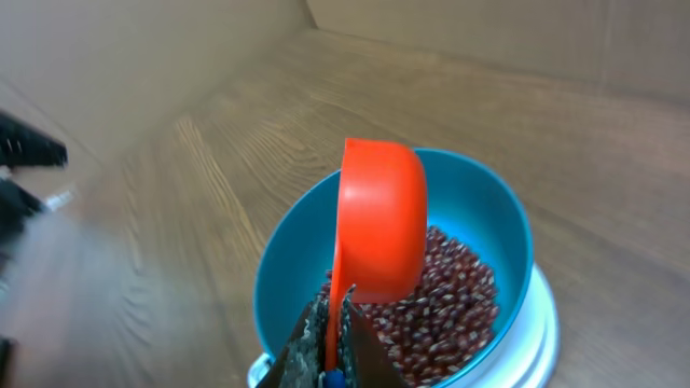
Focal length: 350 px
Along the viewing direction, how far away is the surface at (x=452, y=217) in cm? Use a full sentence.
The surface at (x=452, y=217) is at a depth of 26.3 cm.
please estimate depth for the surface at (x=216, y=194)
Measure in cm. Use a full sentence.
Seen from the camera, the surface at (x=216, y=194) lies at a depth of 53.1 cm.
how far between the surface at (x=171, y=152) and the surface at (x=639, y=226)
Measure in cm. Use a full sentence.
From the surface at (x=171, y=152) to the surface at (x=639, y=226) it is 74.1 cm.
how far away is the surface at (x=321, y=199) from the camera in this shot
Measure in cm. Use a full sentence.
Seen from the camera, the surface at (x=321, y=199) lies at a depth of 27.4 cm.
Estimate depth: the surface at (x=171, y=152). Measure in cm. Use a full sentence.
The estimated depth of the surface at (x=171, y=152) from the camera is 71.7 cm.
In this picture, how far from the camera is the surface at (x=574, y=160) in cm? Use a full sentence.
The surface at (x=574, y=160) appears at a camera distance of 31.7 cm.
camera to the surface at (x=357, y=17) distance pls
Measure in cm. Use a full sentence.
The camera is separated from the surface at (x=357, y=17) by 67.9 cm.
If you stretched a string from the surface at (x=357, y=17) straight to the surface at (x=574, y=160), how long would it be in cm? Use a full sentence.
From the surface at (x=357, y=17) to the surface at (x=574, y=160) it is 51.0 cm.
